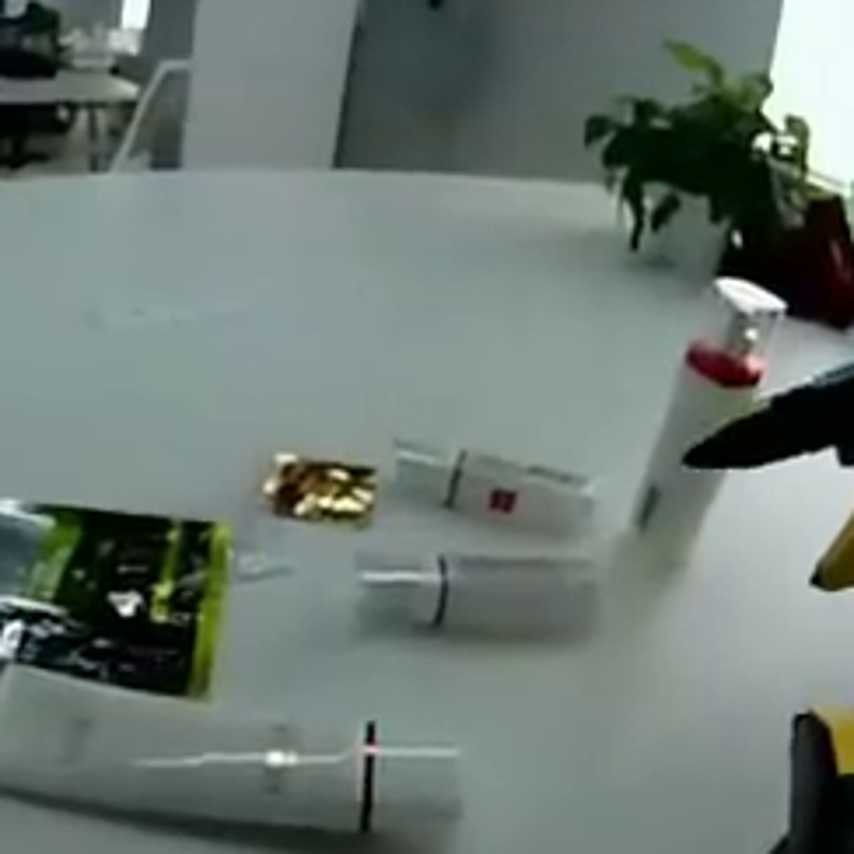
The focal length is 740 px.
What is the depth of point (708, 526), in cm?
45.7
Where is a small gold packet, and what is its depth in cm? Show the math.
Pixel: (309, 491)
Opposite edges: (267, 483), (371, 498)
Size in pixels = √((371 − 267)² + (498 − 483)²) = 105 px
Real size ≈ 6.2 cm
Distance = focal length × real size ÷ size in pixels = 740 × 6.2 ÷ 105 = 43.7 cm
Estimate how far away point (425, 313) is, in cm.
73.0
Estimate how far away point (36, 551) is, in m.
0.340
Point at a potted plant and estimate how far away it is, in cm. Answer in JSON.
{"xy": [705, 176], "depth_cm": 96.8}
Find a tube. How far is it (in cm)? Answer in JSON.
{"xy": [61, 740], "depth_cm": 24.7}
